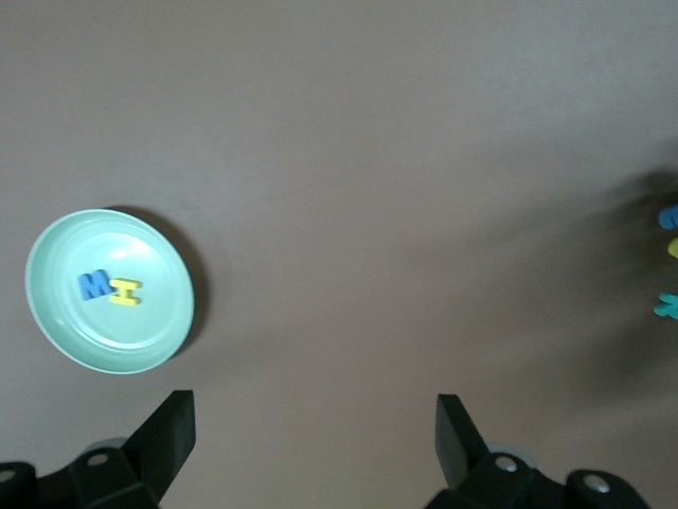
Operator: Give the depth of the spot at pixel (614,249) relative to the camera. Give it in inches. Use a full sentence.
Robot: In this image, the depth of the spot at pixel (614,249) is roughly 17.8in.
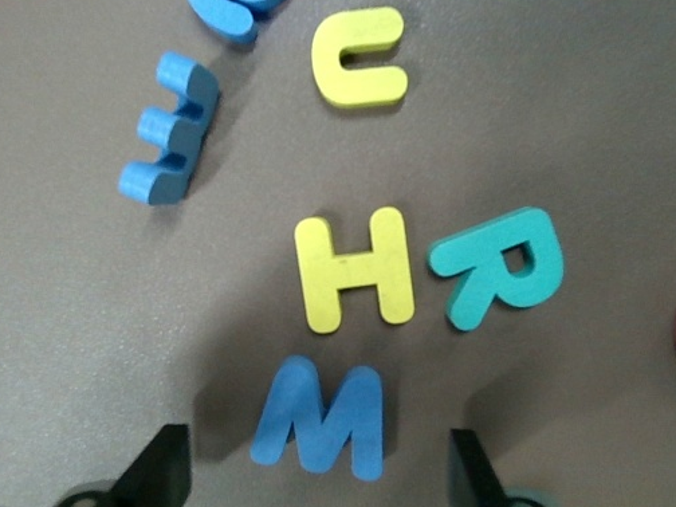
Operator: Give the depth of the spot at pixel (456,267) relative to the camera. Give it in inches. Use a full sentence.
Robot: In this image, the depth of the spot at pixel (456,267) is roughly 5.5in.
